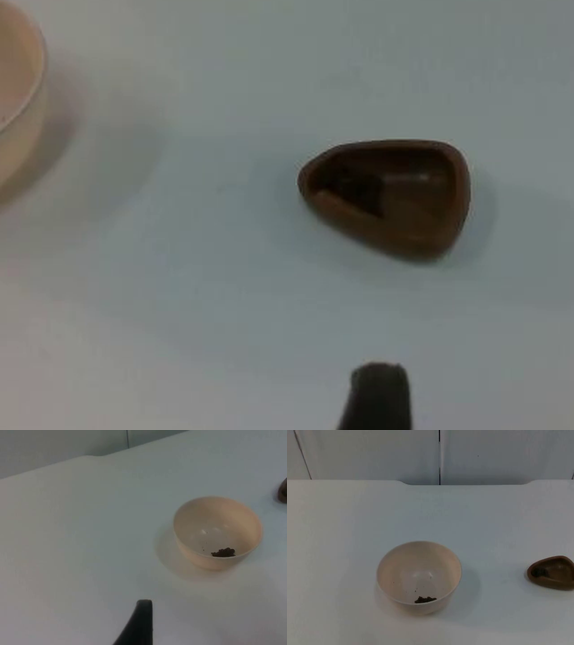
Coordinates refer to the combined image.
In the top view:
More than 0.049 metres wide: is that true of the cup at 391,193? Yes
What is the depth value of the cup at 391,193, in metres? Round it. 0.50 metres
